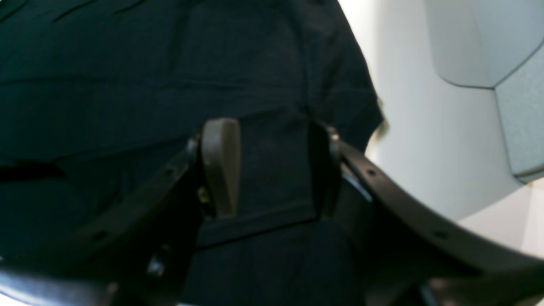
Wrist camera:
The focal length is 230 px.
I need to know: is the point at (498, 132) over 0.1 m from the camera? Yep
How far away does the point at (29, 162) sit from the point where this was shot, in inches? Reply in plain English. The z-distance from the camera to the point at (29, 162) is 9.5 in.
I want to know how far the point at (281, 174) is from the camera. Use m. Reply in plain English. In camera coordinates, the point at (281, 174) has a depth of 0.233 m.
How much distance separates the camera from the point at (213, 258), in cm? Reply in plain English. Along the camera's viewing axis, the point at (213, 258) is 20.8 cm out.
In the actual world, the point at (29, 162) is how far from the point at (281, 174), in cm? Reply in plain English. The estimated distance from the point at (281, 174) to the point at (29, 162) is 26.5 cm.
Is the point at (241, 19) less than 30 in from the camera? Yep
